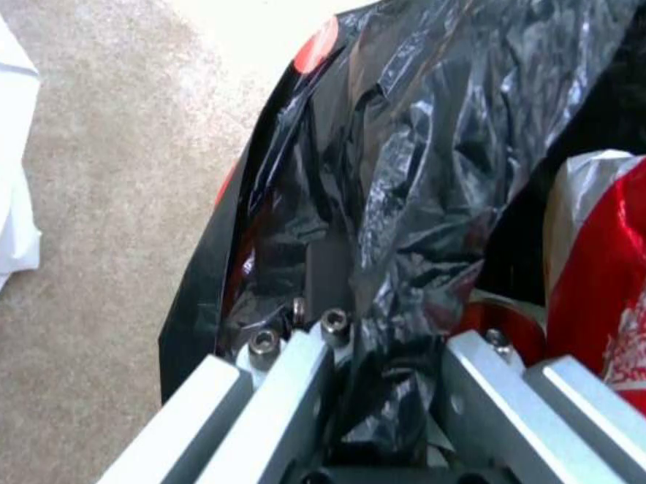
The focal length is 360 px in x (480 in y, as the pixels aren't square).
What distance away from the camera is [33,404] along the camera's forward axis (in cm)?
34.7

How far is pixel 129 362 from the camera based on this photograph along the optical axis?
395 mm

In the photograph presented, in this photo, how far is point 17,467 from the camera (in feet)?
1.057

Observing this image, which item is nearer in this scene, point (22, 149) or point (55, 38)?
point (22, 149)

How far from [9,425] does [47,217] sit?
189mm

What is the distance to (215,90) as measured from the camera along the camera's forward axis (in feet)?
2.146

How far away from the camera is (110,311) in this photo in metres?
0.412

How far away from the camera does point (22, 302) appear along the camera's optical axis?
0.382 meters

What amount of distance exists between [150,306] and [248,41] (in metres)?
0.516

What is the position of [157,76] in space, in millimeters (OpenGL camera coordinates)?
(-292, 219, -617)

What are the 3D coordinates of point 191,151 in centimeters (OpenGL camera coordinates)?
(-21.2, 10.9, -56.7)

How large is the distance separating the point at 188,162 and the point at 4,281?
254mm

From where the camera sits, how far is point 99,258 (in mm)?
435

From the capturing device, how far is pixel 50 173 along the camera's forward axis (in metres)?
0.462

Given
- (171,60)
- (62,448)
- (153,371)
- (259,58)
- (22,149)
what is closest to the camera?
(22,149)

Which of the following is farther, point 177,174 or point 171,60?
point 171,60

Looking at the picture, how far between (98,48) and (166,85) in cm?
12.2
